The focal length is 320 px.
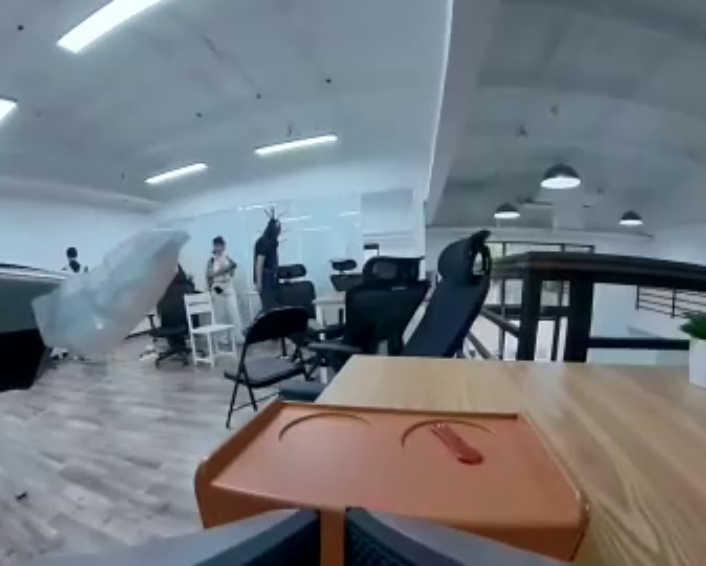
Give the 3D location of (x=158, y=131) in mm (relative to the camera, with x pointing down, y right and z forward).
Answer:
(-2638, -3098, 4658)

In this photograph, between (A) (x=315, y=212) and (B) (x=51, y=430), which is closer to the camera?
(B) (x=51, y=430)

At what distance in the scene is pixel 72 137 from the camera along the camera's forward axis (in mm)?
3965

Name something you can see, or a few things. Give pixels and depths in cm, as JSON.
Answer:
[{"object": "box", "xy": [392, 455], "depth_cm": 21.1}]

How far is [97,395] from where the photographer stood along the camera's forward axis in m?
2.468

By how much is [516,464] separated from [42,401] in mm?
3980

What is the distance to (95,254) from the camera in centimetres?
495.1

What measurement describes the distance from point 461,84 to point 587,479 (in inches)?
89.85

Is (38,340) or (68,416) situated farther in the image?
(68,416)

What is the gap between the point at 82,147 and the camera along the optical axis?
14.299ft

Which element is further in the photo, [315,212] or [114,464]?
[315,212]

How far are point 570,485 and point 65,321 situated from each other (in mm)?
297

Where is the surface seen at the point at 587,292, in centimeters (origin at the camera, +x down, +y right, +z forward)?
(-0.1, 65.5, 79.6)

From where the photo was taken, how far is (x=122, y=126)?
422.7cm

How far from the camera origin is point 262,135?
17.656 ft

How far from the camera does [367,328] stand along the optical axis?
177.1 centimetres

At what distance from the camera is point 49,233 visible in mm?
4145

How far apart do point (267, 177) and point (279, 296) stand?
3.128m
